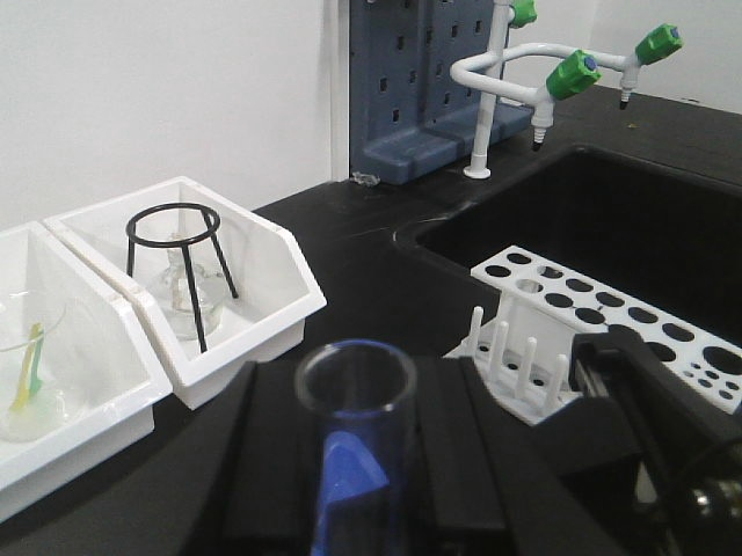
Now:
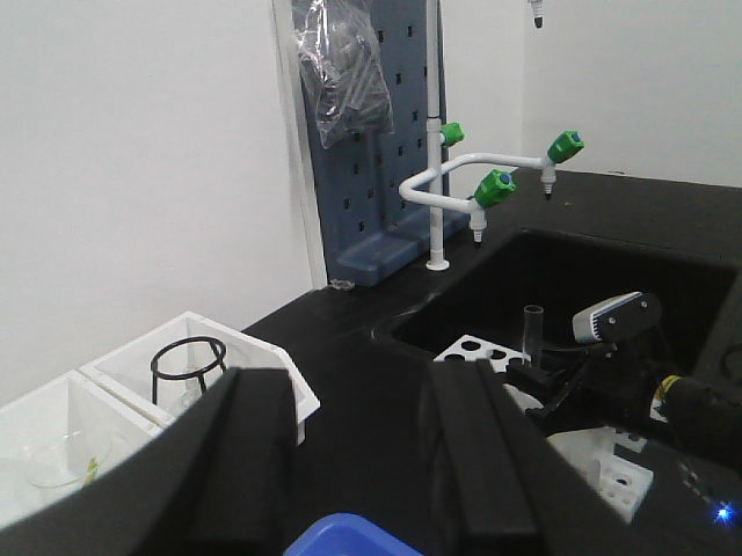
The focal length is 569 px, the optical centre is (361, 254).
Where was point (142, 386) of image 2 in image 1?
[117, 253]
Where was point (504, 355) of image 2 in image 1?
[560, 274]
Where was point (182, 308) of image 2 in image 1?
[176, 173]
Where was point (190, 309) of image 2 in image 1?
[185, 175]
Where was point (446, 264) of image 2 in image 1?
[487, 173]
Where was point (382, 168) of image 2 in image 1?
[430, 49]
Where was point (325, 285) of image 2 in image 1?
[345, 177]
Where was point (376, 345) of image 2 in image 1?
[397, 249]
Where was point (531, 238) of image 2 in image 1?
[586, 157]
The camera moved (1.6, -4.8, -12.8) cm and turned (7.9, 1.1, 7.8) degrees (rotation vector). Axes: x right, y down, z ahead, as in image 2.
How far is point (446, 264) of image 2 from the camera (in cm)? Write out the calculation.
Same point in image 1: (487, 173)
Lens distortion: small
Without the rotation = (487, 173) rotated by (-7.9, -1.1, -7.8) degrees = (468, 237)
Shift in y = 237 - 264 = -27 px
Pixels from centre = 237 - 254 = -17 px
Depth = (focal length × move down - pixels from centre × move ahead) / shift = (569 × (-4.8) - (-17) × (-12.8)) / (-27) = (-2731.2 - 217.6) / (-27) = -2948.8 / (-27) = 109.2 cm
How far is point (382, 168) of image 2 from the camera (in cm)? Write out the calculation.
Same point in image 1: (430, 49)
Lens distortion: small
Without the rotation = (430, 49) rotated by (-7.9, -1.1, -7.8) degrees = (394, 128)
Shift in y = 128 - 168 = -40 px
Pixels from centre = 128 - 254 = -126 px
Depth = (focal length × move down - pixels from centre × move ahead) / shift = (569 × (-4.8) - (-126) × (-12.8)) / (-40) = (-2731.2 - 1612.8) / (-40) = -4344 / (-40) = 108.6 cm
